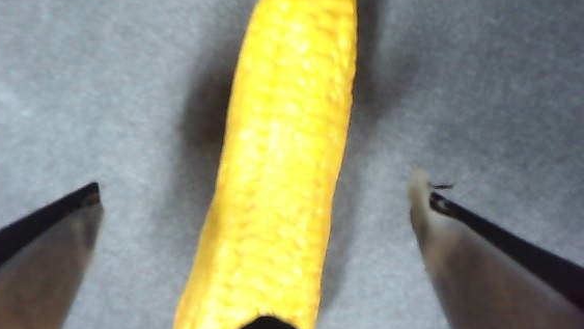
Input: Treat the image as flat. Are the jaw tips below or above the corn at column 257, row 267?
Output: The jaw tips appear above the corn at column 257, row 267 in the image.
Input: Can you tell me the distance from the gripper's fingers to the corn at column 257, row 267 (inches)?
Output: Distance is 0.8 in.
